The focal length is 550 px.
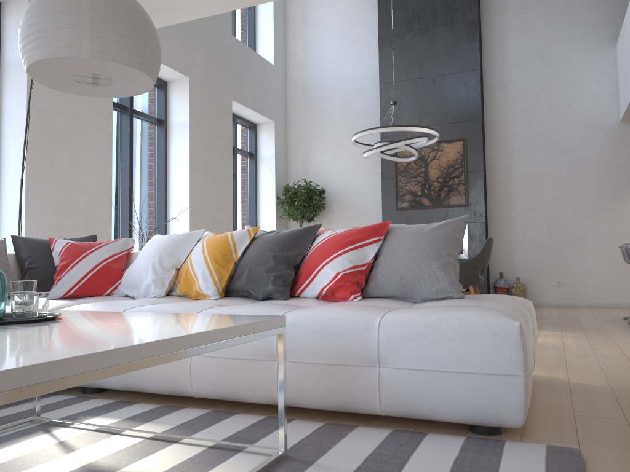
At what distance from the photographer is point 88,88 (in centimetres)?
259

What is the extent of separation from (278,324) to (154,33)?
154 centimetres

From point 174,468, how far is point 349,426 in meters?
0.68

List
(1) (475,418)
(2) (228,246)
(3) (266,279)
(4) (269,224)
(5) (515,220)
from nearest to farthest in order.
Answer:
(1) (475,418), (3) (266,279), (2) (228,246), (5) (515,220), (4) (269,224)

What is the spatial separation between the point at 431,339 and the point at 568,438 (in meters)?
0.57

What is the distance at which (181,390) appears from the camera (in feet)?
7.64

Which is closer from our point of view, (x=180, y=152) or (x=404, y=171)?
(x=180, y=152)

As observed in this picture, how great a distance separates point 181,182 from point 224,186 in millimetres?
812

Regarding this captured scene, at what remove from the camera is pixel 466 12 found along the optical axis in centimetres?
793

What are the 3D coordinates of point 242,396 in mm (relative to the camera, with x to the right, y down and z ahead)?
(-292, 648, 2206)

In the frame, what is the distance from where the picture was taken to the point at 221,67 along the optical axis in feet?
24.7

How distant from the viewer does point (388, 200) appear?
27.1 ft

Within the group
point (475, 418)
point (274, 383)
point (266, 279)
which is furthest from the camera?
point (266, 279)

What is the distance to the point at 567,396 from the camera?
8.04 feet

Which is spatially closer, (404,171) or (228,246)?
(228,246)

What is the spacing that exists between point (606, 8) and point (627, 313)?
13.7 ft

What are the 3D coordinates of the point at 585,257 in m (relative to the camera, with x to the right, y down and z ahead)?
(3.69, 0.30, 7.45)

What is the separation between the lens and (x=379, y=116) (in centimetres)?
871

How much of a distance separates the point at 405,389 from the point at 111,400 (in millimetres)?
1364

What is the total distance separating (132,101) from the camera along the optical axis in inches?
251

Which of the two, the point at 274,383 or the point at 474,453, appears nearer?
the point at 474,453

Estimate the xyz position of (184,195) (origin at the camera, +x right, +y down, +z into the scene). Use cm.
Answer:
(-162, -50, 678)

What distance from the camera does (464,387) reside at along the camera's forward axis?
185 cm
